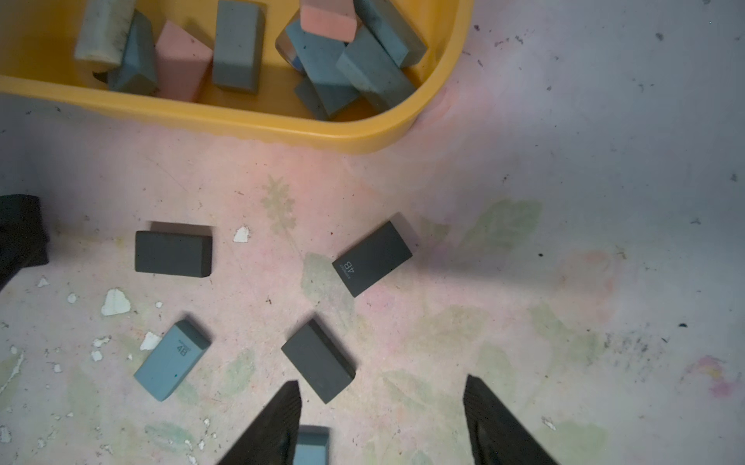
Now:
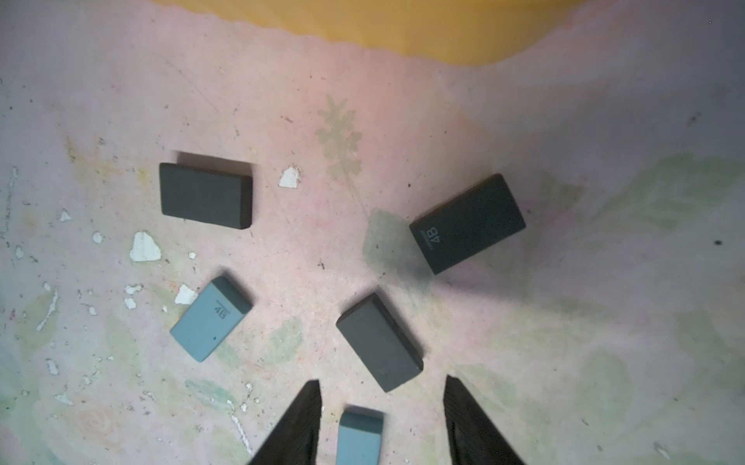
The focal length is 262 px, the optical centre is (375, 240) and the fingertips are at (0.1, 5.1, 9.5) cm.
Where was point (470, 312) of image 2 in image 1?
[387, 325]
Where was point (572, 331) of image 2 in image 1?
[463, 331]
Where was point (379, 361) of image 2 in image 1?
[318, 377]
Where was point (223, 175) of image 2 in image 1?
[188, 236]
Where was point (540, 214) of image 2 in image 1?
[424, 246]
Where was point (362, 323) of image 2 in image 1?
[302, 343]
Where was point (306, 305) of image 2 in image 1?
[257, 337]
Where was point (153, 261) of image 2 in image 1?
[122, 314]
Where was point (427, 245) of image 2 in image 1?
[345, 275]
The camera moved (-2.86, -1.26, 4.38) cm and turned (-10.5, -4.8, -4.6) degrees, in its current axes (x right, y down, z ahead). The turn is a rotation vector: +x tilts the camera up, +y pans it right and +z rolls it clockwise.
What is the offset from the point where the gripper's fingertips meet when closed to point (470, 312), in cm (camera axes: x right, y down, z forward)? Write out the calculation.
In image 1: (387, 325)
Lens distortion: small
Without the rotation = (387, 325) rotated by (10.5, 4.8, 4.6) degrees = (403, 276)
Parallax in x = 403 − 470 = -67 px
Pixels from centre = 403 − 375 = 28 px
Depth = (focal length × move right − pixels from centre × move ahead) / parallax = (262 × (-2.86) − 28 × 4.38) / (-67) = (-749.32 − 122.64) / (-67) = -871.96 / (-67) = 13.0 cm
Right of the camera ≈ 4.7 cm
Down from the camera ≈ 3.3 cm
From the fingertips = (right, down, depth) − fingertips = (4.7, 3.3, 13.0) − (0.1, 5.1, 9.5) = (4.6, -1.8, 3.5) cm
Would closing now pinch that exact spot? no
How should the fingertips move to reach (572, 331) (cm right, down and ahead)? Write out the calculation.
In image 1: (463, 331)
Lens distortion: small
Without the rotation = (463, 331) rotated by (10.5, 4.8, 4.6) degrees = (478, 289)
Parallax in x = 478 − 572 = -94 px
Pixels from centre = 478 − 375 = 103 px
Depth = (focal length × move right − pixels from centre × move ahead) / parallax = (262 × (-2.86) − 103 × 4.38) / (-94) = (-749.32 − 451.14) / (-94) = -1200.46 / (-94) = 12.8 cm
Right of the camera ≈ 9.7 cm
Down from the camera ≈ 4.1 cm
From the fingertips = (right, down, depth) − fingertips = (9.7, 4.1, 12.8) − (0.1, 5.1, 9.5) = (9.6, -1.0, 3.3) cm
Would closing now pinch that exact spot? no
